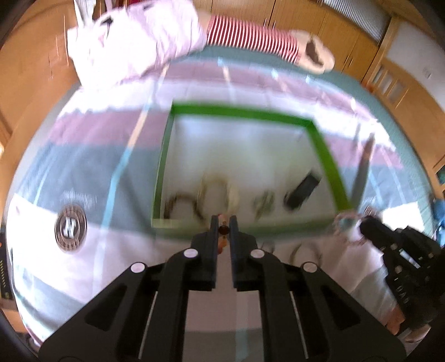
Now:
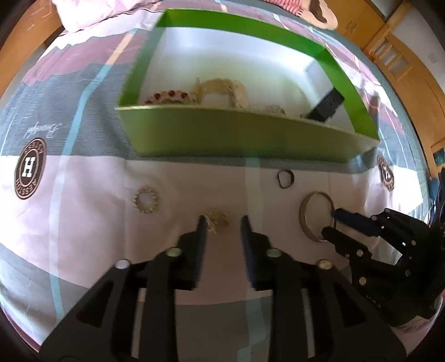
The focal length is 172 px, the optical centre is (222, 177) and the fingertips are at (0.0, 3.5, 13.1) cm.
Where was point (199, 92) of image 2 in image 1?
[204, 189]
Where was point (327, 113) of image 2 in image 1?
[304, 195]
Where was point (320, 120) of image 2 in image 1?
[298, 204]
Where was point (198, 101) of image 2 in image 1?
[203, 198]
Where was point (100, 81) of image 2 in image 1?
[125, 166]
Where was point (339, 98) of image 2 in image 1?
[314, 181]
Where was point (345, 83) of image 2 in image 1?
[325, 157]
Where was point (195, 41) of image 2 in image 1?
[200, 127]
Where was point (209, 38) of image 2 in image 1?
[211, 123]
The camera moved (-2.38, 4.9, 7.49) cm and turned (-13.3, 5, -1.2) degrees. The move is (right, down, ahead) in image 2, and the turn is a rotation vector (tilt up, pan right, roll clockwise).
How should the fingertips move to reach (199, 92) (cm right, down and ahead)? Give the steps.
Same point in image 1: (204, 189)
Lens distortion: too large to triangulate
Depth ≈ 16.6 cm
Right of the camera ≈ -2.4 cm
Down from the camera ≈ -9.0 cm
From the fingertips = (right, down, depth) - fingertips = (-2.4, -9.0, 16.6) - (0.0, 3.5, 13.1) = (-2.4, -12.5, 3.5) cm
Would the fingertips close on that exact spot? no
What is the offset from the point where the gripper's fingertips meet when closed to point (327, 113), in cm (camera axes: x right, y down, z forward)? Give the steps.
Same point in image 1: (304, 195)
Lens distortion: too large to triangulate
Depth ≈ 16.1 cm
Right of the camera ≈ 12.1 cm
Down from the camera ≈ -7.3 cm
From the fingertips = (right, down, depth) - fingertips = (12.1, -7.3, 16.1) - (0.0, 3.5, 13.1) = (12.1, -10.8, 3.0) cm
Would the fingertips close on that exact spot? no
